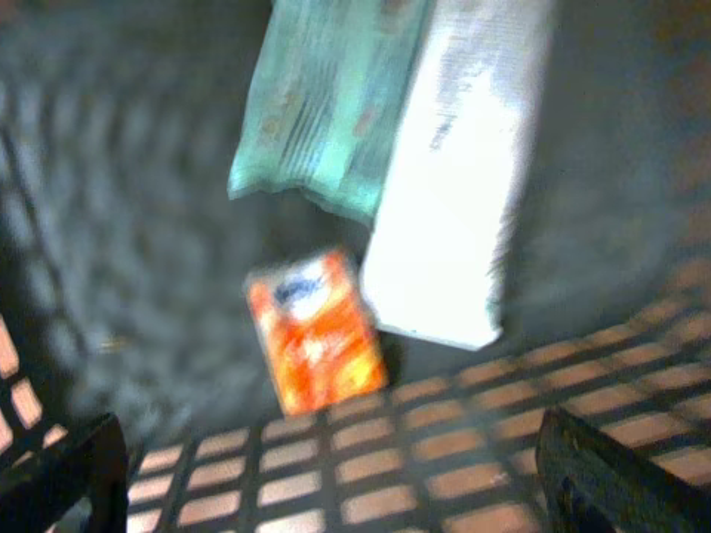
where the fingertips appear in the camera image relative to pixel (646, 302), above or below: below
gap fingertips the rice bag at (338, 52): 0.176 metres
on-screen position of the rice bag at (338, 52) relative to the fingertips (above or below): above
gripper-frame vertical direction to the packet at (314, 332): down
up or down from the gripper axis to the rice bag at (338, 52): up
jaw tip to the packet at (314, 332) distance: 0.135 metres
